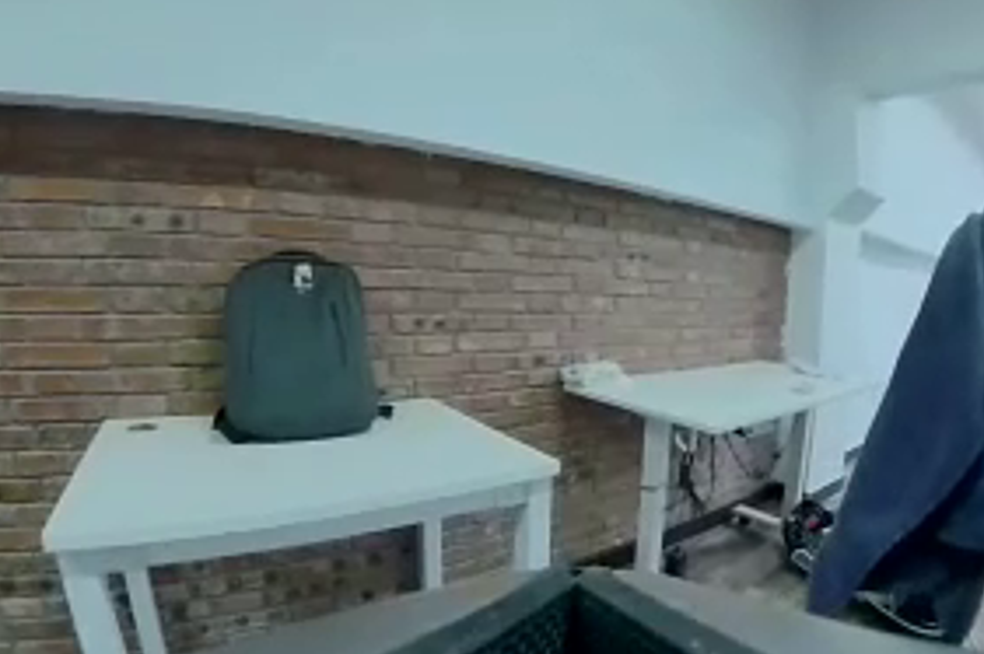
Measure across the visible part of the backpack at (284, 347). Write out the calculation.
Actual size ≈ 29.7 cm
Edges: (222, 347), (369, 347)
Apparent size = 369 - 222 = 147 px
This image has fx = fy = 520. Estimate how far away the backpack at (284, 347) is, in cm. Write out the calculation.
Distance from the camera = focal length * actual size / apparent size = 520 * 29.7 / 147 = 105.1 cm
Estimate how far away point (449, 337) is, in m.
1.441
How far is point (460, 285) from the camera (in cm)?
145.1
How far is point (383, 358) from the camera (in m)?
1.327
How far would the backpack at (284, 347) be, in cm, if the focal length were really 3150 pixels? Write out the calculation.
Distance from the camera = focal length * actual size / apparent size = 3150 * 29.7 / 147 = 636.4 cm
